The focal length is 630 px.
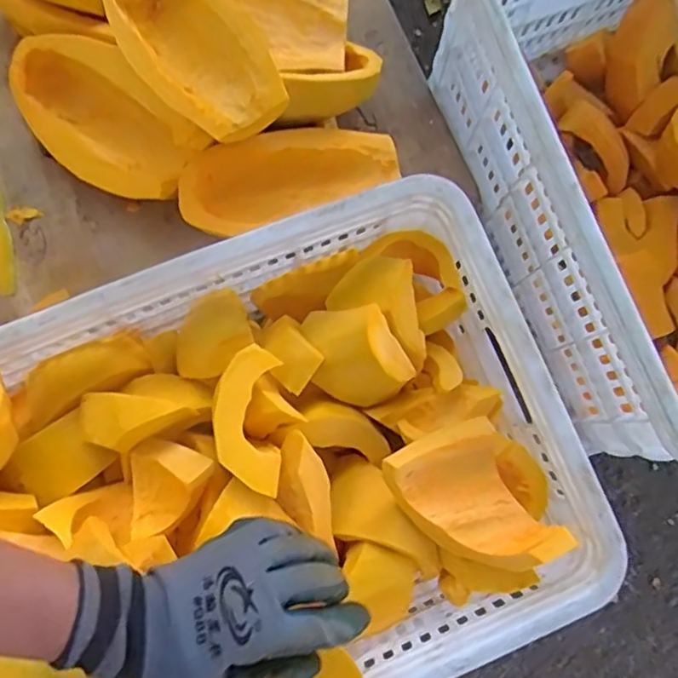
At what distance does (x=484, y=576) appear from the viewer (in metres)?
0.518

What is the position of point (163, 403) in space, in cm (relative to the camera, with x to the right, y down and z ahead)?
(-13.9, 5.1, 50.2)

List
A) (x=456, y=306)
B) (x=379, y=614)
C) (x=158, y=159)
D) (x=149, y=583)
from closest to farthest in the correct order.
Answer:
(x=149, y=583) < (x=379, y=614) < (x=456, y=306) < (x=158, y=159)

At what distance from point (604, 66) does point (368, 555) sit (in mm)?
640

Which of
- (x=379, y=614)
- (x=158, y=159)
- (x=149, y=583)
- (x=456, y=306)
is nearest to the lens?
(x=149, y=583)

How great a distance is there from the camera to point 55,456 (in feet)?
1.753

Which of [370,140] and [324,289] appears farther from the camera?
[370,140]

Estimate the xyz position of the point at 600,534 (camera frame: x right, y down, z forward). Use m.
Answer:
(0.192, 0.143, 0.464)

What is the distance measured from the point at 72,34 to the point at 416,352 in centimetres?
48.5

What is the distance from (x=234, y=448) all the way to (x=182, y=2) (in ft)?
1.367

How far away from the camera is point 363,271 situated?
56.6 cm

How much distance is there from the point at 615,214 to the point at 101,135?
0.594 m

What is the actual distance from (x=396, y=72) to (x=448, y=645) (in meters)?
0.605

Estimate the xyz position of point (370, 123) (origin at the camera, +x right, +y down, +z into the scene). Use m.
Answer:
(0.037, -0.248, 0.728)

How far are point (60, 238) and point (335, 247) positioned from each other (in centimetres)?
33.7

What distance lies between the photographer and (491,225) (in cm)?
72.0

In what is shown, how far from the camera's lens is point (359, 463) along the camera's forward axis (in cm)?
56.5

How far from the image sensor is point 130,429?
1.612 ft

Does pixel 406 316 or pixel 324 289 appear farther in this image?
pixel 324 289

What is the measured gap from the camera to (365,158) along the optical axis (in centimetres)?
66.5

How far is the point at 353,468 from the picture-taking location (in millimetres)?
562

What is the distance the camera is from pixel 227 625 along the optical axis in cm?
35.3
